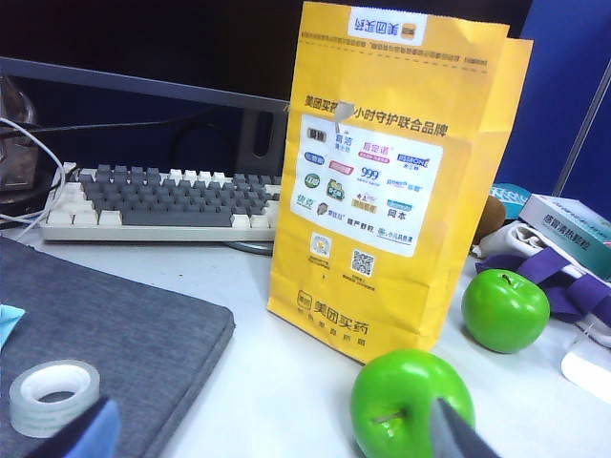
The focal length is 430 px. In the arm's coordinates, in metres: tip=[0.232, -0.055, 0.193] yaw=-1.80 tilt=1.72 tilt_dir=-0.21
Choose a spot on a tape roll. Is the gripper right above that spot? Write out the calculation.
Tape roll: pixel (52, 396)
Going straight down, the gripper lands: below the image
Offset right in the image ~ -0.131 m
Offset up in the image ~ 0.136 m
Image right, in the arm's axes = (cos(yaw), sin(yaw)) = (cos(-1.80), sin(-1.80)) = (-0.227, -0.974)
Image up, in the arm's axes = (-sin(yaw), cos(yaw)) = (0.974, -0.227)
Move = offset right * image right + offset up * image up = -0.131 * (-0.227, -0.974) + 0.136 * (0.974, -0.227) = (0.162, 0.097) m
Goal = tip + move = (0.232, -0.055) + (0.162, 0.097) = (0.394, 0.042) m
Distance to move = sqrt(0.162**2 + 0.097**2) = 0.189 m
Lined up (within 0.02 m)? 0.189 >= 0.02, so no
